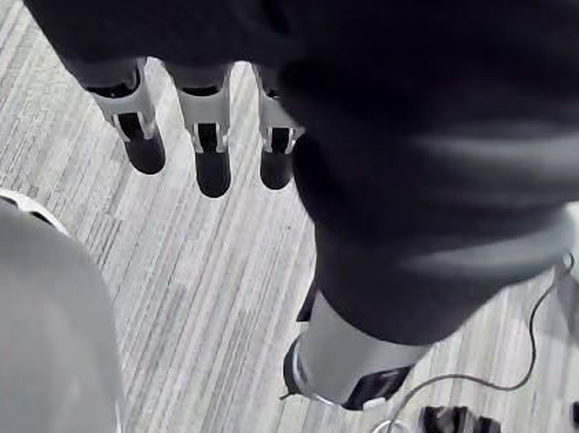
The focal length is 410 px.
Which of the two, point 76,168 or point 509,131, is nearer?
point 509,131

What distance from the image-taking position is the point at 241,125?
25.47 inches

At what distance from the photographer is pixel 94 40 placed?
0.090m

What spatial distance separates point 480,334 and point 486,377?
9.1 centimetres

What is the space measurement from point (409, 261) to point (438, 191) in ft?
0.066

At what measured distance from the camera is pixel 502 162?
0.218ft

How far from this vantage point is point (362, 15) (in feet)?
0.189

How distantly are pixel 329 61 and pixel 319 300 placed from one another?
7.3cm

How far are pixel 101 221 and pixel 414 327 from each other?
1.658ft

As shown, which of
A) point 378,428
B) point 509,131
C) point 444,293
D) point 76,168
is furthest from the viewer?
point 378,428

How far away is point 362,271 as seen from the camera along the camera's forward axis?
94 millimetres

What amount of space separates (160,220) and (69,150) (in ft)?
0.465

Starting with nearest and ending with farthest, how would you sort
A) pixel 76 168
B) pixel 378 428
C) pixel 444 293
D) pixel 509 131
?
pixel 509 131
pixel 444 293
pixel 76 168
pixel 378 428

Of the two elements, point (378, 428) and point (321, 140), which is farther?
point (378, 428)

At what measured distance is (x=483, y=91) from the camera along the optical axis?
0.197ft

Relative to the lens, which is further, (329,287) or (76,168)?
(76,168)

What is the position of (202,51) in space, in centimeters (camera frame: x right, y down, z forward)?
(-1.8, -3.3, 8.5)

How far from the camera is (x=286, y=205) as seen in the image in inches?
26.46

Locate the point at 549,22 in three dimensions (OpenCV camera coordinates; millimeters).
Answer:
(30, -22, 53)

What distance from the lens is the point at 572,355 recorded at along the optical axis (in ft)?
3.290

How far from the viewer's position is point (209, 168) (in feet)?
0.628

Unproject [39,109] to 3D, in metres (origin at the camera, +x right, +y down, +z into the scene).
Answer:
(-0.305, -0.129, 0.501)

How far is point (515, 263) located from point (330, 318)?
0.166 ft
